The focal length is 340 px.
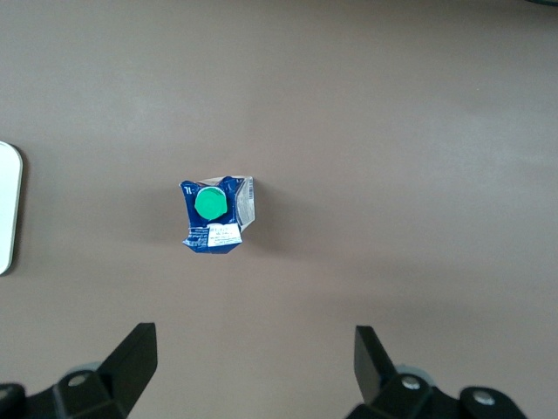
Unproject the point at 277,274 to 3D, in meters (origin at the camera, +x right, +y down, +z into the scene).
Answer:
(-0.006, 0.106, 0.561)

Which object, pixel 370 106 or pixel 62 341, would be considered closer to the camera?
pixel 370 106

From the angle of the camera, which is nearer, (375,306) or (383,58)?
(383,58)

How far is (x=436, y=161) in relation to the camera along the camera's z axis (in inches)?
21.34

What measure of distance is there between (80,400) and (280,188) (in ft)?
1.508

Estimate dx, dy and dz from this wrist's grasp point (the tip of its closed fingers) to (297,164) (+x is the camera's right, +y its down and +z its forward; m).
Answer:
(0.037, -0.134, 0.376)

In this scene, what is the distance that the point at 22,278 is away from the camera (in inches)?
21.91

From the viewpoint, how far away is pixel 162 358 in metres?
0.576

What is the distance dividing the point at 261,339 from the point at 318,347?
0.098m

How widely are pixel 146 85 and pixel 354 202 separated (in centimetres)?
37.7

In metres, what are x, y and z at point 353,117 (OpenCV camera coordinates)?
(0.114, -0.148, 0.533)

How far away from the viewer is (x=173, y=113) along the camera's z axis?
1.734ft

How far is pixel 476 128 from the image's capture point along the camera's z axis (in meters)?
0.537

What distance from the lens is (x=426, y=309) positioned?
0.570m

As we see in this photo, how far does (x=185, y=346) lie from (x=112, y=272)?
0.175 meters

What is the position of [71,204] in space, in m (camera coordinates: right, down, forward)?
(-0.341, -0.010, 0.543)

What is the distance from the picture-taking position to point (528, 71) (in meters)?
0.528

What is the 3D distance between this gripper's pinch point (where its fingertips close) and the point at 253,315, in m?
0.423

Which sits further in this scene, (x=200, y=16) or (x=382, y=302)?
(x=382, y=302)

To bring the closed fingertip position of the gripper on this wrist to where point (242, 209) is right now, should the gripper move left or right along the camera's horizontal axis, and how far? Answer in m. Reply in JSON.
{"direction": "left", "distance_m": 0.038}

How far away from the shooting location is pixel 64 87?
52.2cm

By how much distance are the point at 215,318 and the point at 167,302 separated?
8.4 cm

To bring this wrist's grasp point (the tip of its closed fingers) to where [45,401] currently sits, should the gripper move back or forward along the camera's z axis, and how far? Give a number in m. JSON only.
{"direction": "back", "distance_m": 0.061}

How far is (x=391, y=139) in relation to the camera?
53.7 cm

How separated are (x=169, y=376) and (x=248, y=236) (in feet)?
0.928
